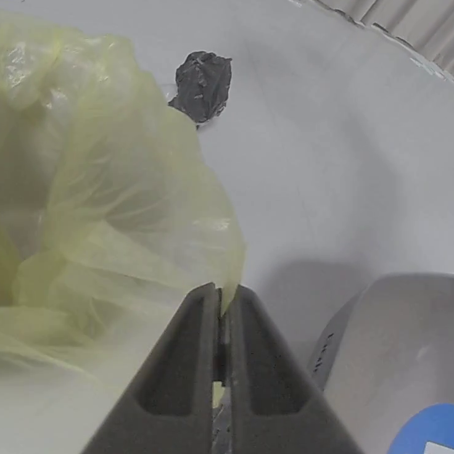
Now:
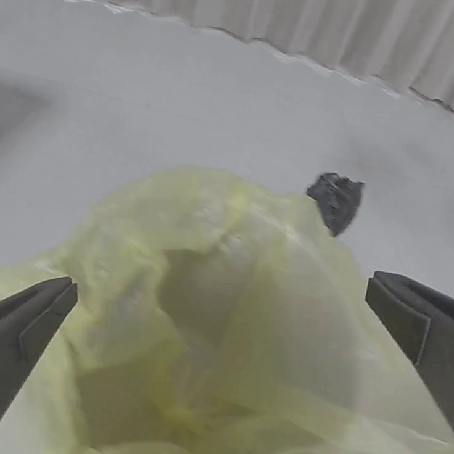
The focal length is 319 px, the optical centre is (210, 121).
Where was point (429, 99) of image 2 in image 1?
[330, 9]
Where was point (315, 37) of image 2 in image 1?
out of view
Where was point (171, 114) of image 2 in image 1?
[49, 10]
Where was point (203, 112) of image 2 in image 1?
[84, 8]
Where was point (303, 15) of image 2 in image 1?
out of view
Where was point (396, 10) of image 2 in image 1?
out of view
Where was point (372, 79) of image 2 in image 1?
out of view
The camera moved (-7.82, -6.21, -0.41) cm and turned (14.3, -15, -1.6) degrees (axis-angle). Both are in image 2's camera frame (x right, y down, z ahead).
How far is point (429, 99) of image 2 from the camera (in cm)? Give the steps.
Match in image 1: (330, 9)
Lens distortion: too large to triangulate
Estimated depth ≈ 139.3 cm
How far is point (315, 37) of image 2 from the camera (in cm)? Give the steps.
Match in image 1: out of view, so can't triangulate
Estimated depth ≈ 131.3 cm
